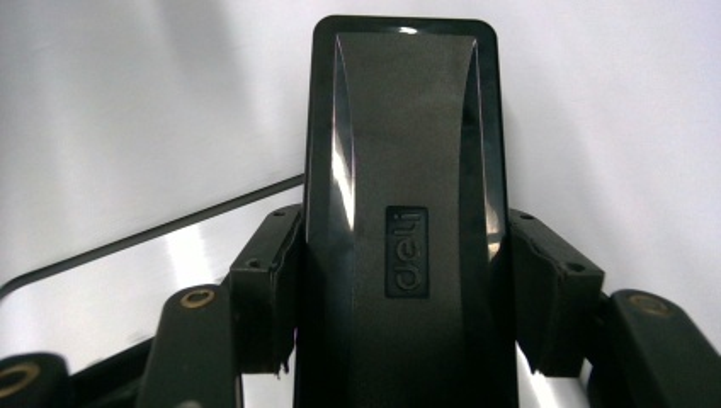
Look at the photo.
[INFO] the surface at column 567, row 208 camera range: 123 millimetres
[INFO] the surface at column 109, row 211 camera range: 118 millimetres
[INFO] the surface at column 227, row 48 camera range: 132 millimetres
[INFO] the surface at column 266, row 381 camera range: 95 millimetres
[INFO] the surface at column 111, row 247 camera range: 114 millimetres
[INFO] the surface at column 618, row 147 camera range: 129 millimetres
[INFO] distance from the surface at column 618, row 147 to the surface at column 400, row 123: 94 millimetres
[INFO] depth reading for the surface at column 400, row 123: 82 millimetres
